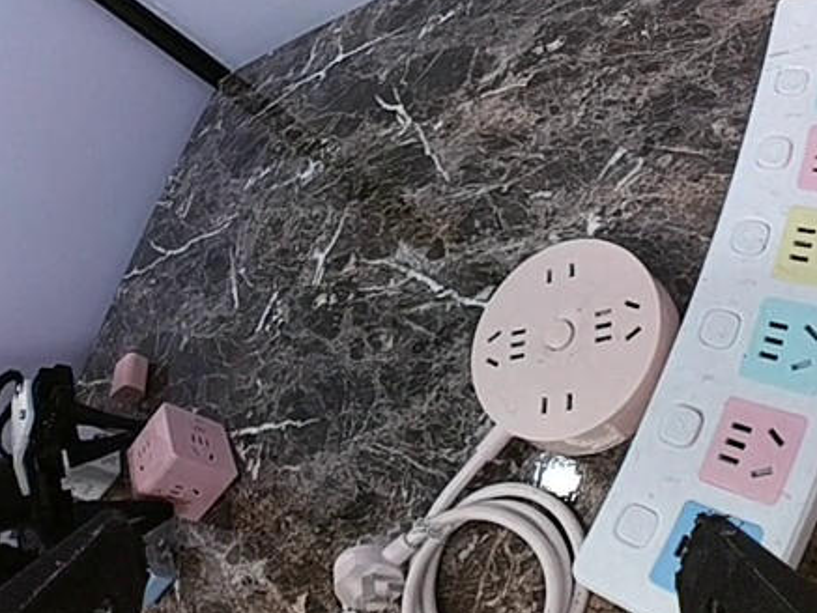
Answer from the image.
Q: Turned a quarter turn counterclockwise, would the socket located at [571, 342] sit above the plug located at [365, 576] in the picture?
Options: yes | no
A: yes
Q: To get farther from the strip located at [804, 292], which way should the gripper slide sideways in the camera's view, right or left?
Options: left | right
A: left
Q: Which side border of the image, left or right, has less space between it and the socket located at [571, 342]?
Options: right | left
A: right
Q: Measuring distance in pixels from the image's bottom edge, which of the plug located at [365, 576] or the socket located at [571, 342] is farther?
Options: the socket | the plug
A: the socket
